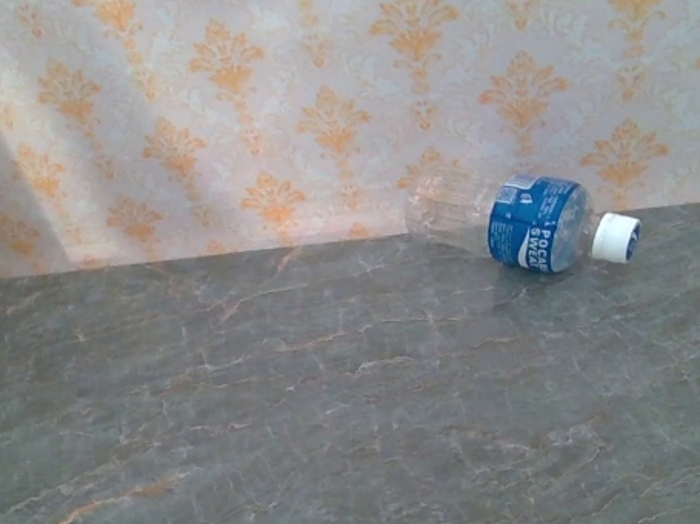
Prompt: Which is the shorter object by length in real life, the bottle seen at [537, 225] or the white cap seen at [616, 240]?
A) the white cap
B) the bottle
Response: A

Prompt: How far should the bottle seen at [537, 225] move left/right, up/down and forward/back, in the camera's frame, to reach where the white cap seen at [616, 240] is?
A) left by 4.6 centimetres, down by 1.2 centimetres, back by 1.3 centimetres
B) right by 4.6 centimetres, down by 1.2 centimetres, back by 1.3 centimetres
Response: B

